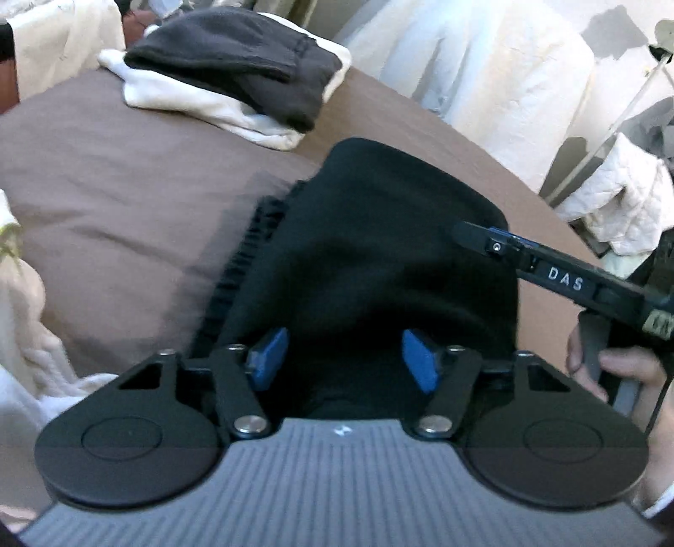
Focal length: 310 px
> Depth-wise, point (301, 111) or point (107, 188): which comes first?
point (107, 188)
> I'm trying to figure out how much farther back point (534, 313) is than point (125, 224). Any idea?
about 18.9 cm
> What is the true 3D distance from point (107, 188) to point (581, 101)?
about 128.3 cm
